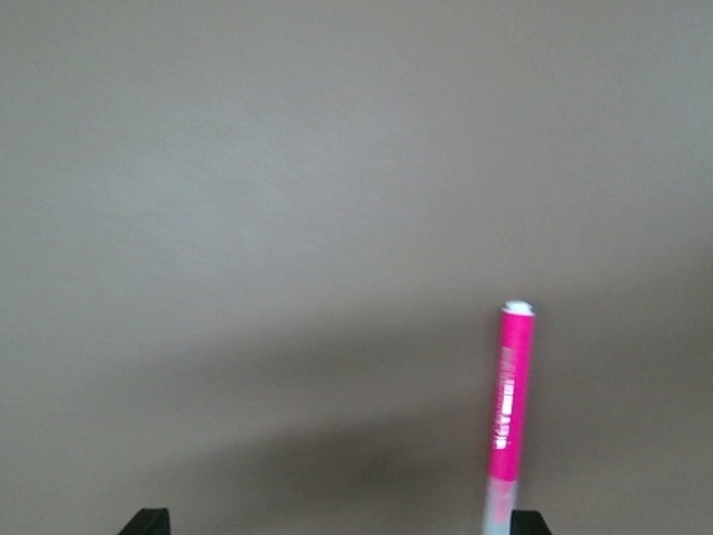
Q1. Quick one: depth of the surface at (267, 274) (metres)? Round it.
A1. 0.30

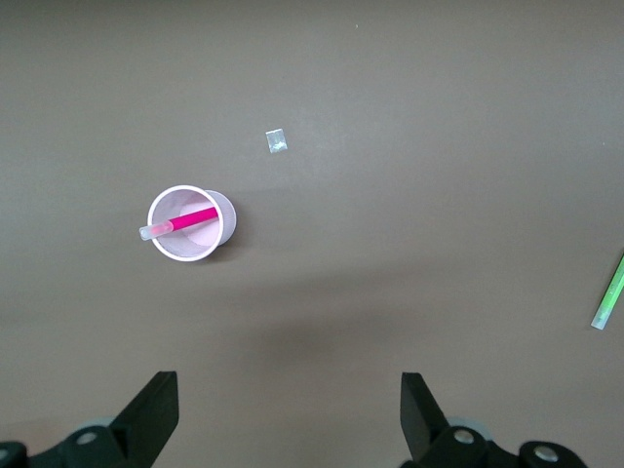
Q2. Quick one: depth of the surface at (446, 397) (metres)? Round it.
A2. 0.57

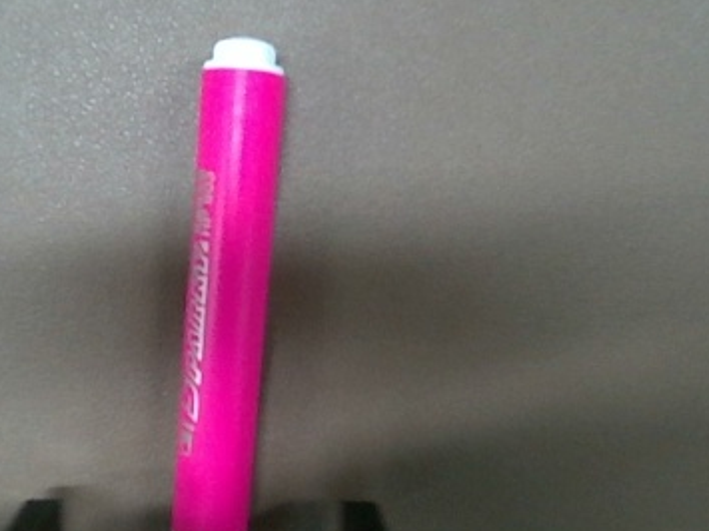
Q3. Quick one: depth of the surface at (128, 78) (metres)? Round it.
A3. 0.14

